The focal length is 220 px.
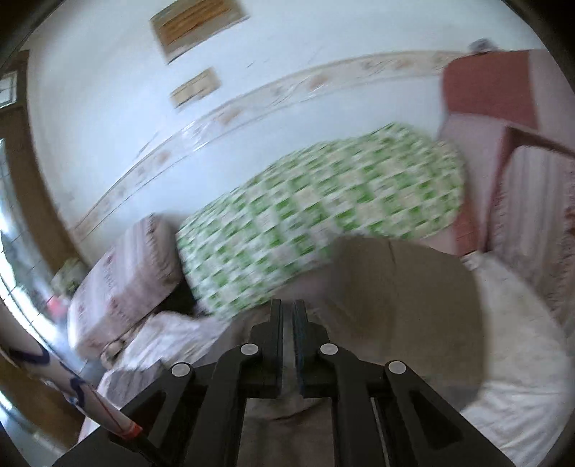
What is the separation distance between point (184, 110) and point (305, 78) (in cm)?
41.7

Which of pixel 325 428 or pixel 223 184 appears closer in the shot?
pixel 325 428

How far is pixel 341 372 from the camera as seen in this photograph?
6.2cm

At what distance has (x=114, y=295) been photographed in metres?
0.59

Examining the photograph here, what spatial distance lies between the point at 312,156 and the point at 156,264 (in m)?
0.54

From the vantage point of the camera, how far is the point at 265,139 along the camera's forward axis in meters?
0.65

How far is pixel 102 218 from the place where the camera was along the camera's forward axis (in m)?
0.84

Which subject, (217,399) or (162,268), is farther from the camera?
(162,268)

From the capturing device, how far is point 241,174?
0.71 meters

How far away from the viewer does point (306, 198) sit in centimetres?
43.2

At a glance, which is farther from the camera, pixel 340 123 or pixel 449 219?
pixel 340 123

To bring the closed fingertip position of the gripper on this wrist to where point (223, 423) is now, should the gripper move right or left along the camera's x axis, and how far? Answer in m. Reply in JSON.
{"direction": "left", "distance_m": 0.017}

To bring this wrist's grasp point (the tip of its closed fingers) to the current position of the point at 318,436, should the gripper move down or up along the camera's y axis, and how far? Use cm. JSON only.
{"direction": "down", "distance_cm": 28.0}

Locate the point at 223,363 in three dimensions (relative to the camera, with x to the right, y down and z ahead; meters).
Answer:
(-0.021, 0.039, 0.065)

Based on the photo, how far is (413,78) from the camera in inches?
18.76

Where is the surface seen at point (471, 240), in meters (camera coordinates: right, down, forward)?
(0.501, -0.019, 0.435)

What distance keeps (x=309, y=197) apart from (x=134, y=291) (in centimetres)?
61.2

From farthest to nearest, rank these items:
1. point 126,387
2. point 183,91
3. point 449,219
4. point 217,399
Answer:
point 183,91
point 126,387
point 449,219
point 217,399

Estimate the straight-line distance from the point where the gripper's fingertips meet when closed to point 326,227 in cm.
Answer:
30.0

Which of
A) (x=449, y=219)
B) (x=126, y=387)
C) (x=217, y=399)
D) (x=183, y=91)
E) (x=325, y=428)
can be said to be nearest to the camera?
(x=217, y=399)

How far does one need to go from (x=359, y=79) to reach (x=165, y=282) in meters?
0.89

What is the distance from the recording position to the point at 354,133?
61.1cm

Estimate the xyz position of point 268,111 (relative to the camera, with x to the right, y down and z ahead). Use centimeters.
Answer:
(-5.0, -42.7, 60.0)

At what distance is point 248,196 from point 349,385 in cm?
48.0

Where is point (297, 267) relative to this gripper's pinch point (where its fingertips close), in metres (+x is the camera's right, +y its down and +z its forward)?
(0.025, 0.002, 0.312)

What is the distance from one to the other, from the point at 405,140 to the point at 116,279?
3.270ft

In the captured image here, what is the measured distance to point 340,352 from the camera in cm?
7.2
